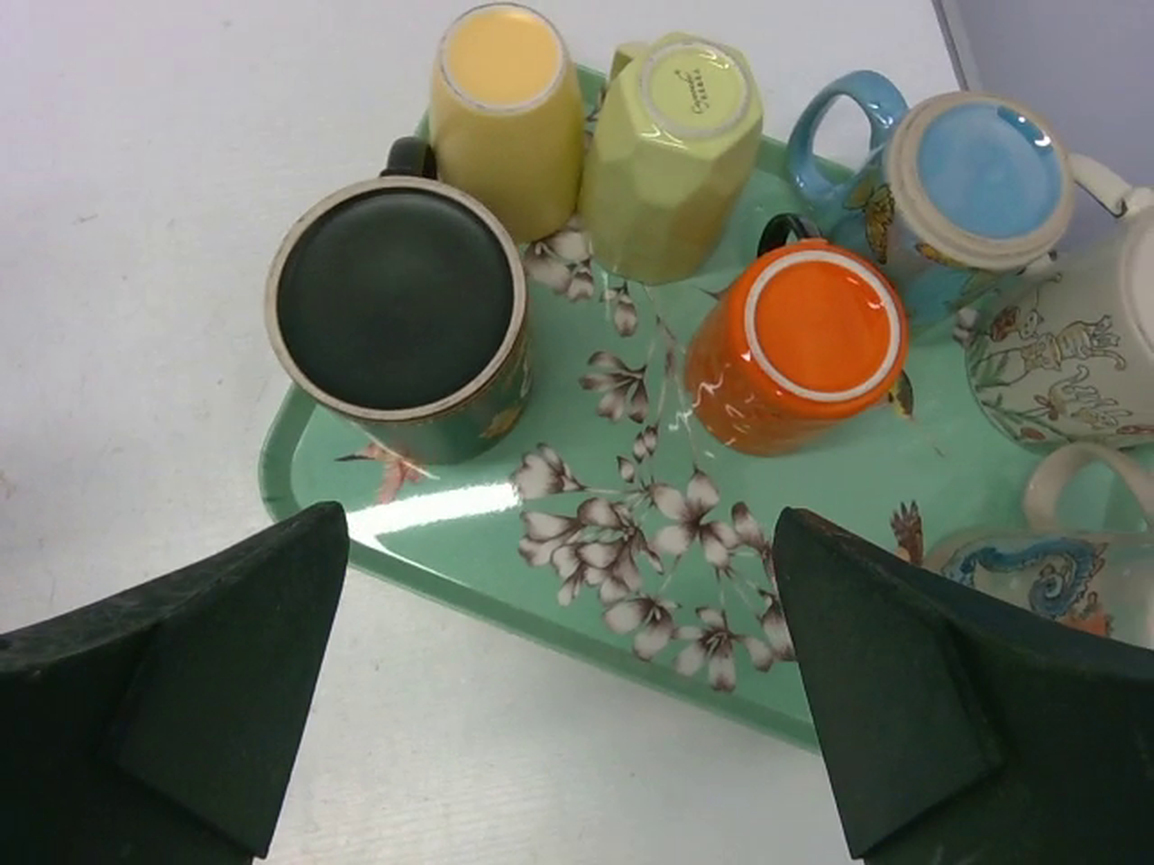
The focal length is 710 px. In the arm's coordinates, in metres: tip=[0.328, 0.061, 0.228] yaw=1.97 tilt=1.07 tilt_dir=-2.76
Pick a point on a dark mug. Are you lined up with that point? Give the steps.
Dark mug: pixel (393, 298)
Where the gripper would land if it went straight down: (550, 552)
Offset right in the image ≈ -0.063 m
Offset up in the image ≈ 0.094 m
Image right, in the arm's axes = (cos(yaw), sin(yaw)) = (cos(1.97), sin(1.97)) = (-0.389, 0.921)
Image up, in the arm's axes = (-sin(yaw), cos(yaw)) = (-0.921, -0.389)
Move = offset right × image right + offset up × image up = -0.063 × (-0.389, 0.921) + 0.094 × (-0.921, -0.389) = (-0.062, -0.095) m
Goal = tip + move = (0.328, 0.061) + (-0.062, -0.095) = (0.266, -0.034) m
Length of the move = √((-0.062)² + (-0.095)²) = 0.113 m
Lined up (within 0.02 m)? 0.113 ≥ 0.02, so no
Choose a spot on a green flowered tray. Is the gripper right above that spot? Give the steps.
Green flowered tray: pixel (603, 536)
Where the gripper would land if it went straight down: (550, 552)
Offset right in the image ≈ 0.026 m
Offset up in the image ≈ 0.008 m
Image right, in the arm's axes = (cos(yaw), sin(yaw)) = (cos(1.97), sin(1.97)) = (-0.389, 0.921)
Image up, in the arm's axes = (-sin(yaw), cos(yaw)) = (-0.921, -0.389)
Move = offset right × image right + offset up × image up = 0.026 × (-0.389, 0.921) + 0.008 × (-0.921, -0.389) = (-0.017, 0.021) m
Goal = tip + move = (0.328, 0.061) + (-0.017, 0.021) = (0.311, 0.082) m
Length of the move = √((-0.017)² + 0.021²) = 0.027 m
Lined up (within 0.02 m)? 0.027 ≥ 0.02, so no
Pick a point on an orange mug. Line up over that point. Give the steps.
Orange mug: pixel (799, 346)
Where the gripper would land if it went straight down: (550, 552)
Offset right in the image ≈ 0.105 m
Offset up in the image ≈ 0.085 m
Image right, in the arm's axes = (cos(yaw), sin(yaw)) = (cos(1.97), sin(1.97)) = (-0.389, 0.921)
Image up, in the arm's axes = (-sin(yaw), cos(yaw)) = (-0.921, -0.389)
Move = offset right × image right + offset up × image up = 0.105 × (-0.389, 0.921) + 0.085 × (-0.921, -0.389) = (-0.119, 0.064) m
Goal = tip + move = (0.328, 0.061) + (-0.119, 0.064) = (0.209, 0.125) m
Length of the move = √((-0.119)² + 0.064²) = 0.135 m
Lined up to begin with (within 0.02 m)? 0.135 ≥ 0.02, so no
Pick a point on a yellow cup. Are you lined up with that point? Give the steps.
Yellow cup: pixel (507, 112)
Where the gripper would land if it went straight down: (550, 552)
Offset right in the image ≈ -0.021 m
Offset up in the image ≈ 0.182 m
Image right, in the arm's axes = (cos(yaw), sin(yaw)) = (cos(1.97), sin(1.97)) = (-0.389, 0.921)
Image up, in the arm's axes = (-sin(yaw), cos(yaw)) = (-0.921, -0.389)
Move = offset right × image right + offset up × image up = -0.021 × (-0.389, 0.921) + 0.182 × (-0.921, -0.389) = (-0.159, -0.090) m
Goal = tip + move = (0.328, 0.061) + (-0.159, -0.090) = (0.169, -0.029) m
Length of the move = √((-0.159)² + (-0.090)²) = 0.183 m
Lined up (within 0.02 m)? 0.183 ≥ 0.02, so no
